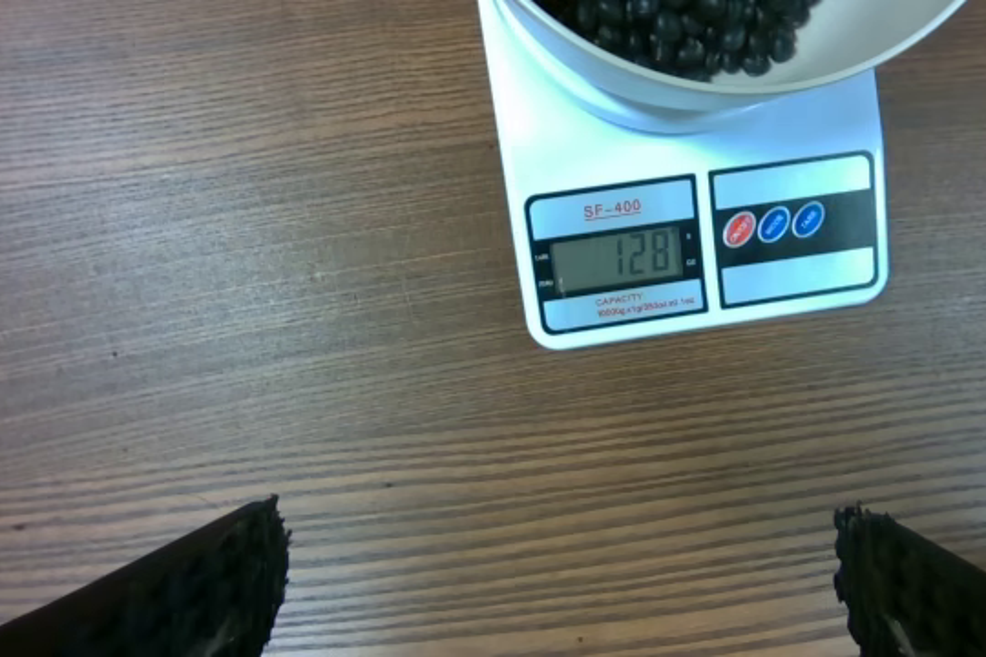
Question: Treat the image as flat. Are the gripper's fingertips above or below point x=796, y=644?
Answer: above

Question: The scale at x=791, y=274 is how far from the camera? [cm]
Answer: 24.3

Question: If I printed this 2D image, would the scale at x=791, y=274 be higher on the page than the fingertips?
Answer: yes

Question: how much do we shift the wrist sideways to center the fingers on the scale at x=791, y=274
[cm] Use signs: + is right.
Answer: 8.9

